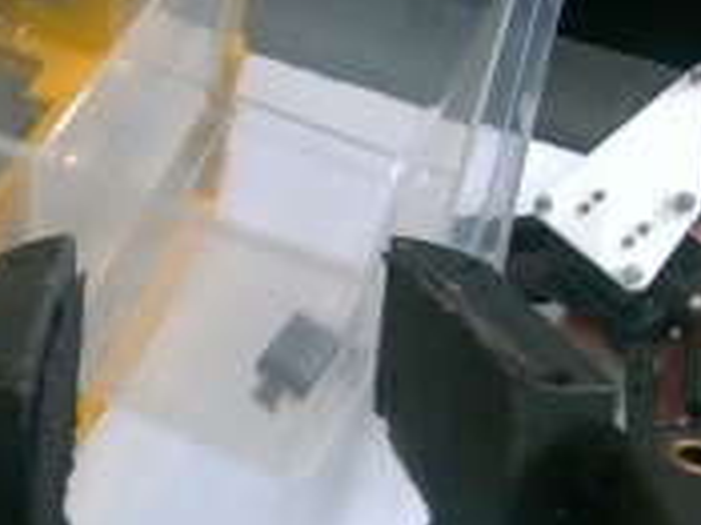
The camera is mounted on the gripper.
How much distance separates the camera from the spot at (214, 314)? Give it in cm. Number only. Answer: 16.9
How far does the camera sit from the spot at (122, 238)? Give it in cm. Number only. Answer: 15.6
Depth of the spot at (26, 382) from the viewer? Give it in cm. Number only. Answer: 7.1
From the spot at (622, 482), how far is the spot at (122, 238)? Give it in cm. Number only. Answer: 10.4
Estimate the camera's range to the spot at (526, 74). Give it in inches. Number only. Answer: 7.8
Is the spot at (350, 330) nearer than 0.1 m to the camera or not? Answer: nope
